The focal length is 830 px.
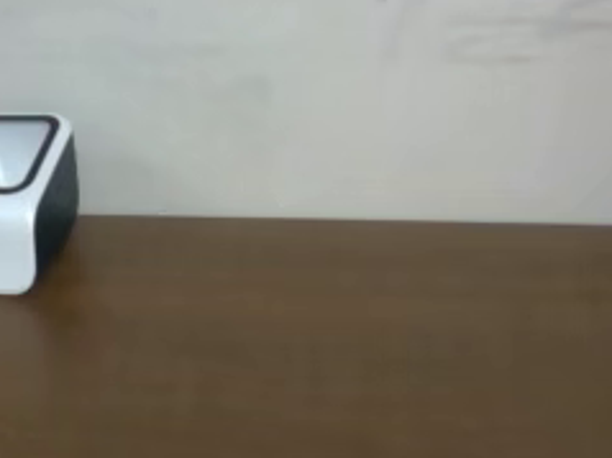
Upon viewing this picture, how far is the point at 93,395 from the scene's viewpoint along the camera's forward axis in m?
0.424

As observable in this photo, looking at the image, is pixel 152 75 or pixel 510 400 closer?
pixel 510 400

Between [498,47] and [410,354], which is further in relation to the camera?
[498,47]

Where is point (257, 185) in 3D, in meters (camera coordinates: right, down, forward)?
(-0.038, -0.032, 0.636)

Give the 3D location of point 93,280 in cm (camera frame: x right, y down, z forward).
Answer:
(-14.3, 3.4, 54.8)

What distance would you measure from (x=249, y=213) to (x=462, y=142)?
0.514ft

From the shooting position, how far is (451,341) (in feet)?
1.593

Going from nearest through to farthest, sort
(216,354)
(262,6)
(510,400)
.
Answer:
(510,400) → (216,354) → (262,6)

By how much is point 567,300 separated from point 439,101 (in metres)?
0.159

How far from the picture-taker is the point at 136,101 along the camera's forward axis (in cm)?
61.2

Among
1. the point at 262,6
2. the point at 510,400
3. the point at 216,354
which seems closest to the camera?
the point at 510,400

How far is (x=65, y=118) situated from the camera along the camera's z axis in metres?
0.622

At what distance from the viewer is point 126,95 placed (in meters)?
0.611

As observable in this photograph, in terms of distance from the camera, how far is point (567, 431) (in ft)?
1.362

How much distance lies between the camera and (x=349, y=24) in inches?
22.98

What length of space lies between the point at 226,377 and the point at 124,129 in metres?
0.255

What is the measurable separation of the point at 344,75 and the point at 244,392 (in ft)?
0.842

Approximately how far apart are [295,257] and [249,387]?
0.158 metres

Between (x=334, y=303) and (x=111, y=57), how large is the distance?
0.800 feet

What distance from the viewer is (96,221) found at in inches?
25.02

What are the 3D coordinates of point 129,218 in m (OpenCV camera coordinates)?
(-0.137, -0.009, 0.641)

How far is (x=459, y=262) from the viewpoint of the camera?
1.899 ft
